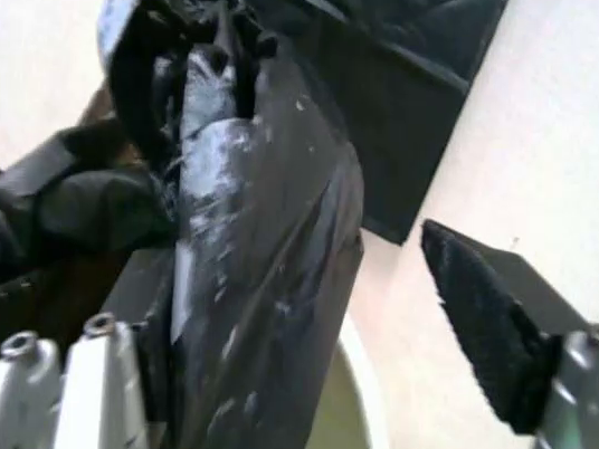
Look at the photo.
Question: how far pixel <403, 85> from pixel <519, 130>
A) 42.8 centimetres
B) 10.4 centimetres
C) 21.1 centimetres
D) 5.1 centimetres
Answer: B

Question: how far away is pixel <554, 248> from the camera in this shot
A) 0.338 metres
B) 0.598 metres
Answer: A

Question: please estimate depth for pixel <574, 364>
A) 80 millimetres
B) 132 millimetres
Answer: A

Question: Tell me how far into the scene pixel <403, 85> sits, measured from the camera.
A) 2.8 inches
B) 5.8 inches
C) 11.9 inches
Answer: C

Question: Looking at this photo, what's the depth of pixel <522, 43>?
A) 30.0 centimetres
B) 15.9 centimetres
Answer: A

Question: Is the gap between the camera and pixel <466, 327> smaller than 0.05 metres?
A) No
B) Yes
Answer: A

